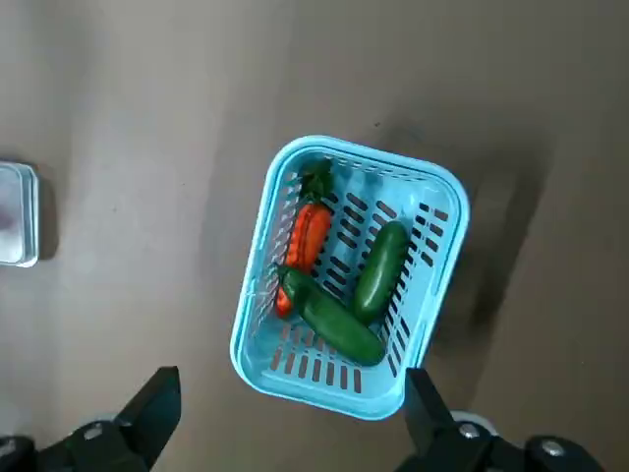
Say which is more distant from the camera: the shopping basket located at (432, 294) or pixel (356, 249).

I think pixel (356, 249).

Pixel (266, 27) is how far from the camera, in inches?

Roughly 18.9 inches.

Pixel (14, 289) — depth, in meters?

Looks like 0.578 meters.

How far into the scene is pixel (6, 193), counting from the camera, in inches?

I'd estimate 20.2 inches.

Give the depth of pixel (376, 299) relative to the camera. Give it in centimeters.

Around 49.3 centimeters.

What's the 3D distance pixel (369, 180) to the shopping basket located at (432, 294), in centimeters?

Roughly 18.7 centimeters in a straight line.

